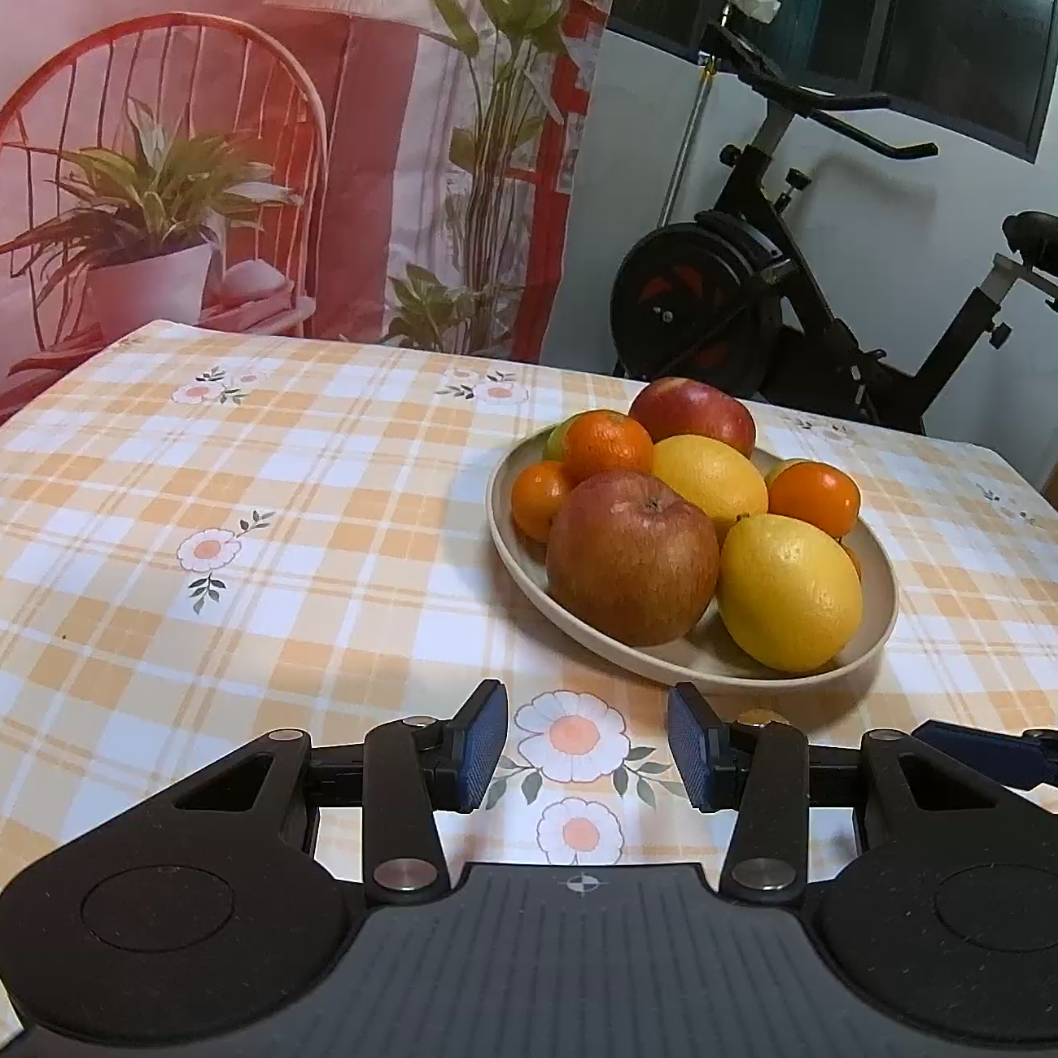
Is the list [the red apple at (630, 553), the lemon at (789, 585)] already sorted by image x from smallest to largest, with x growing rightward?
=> yes
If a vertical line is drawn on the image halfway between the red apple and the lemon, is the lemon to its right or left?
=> right
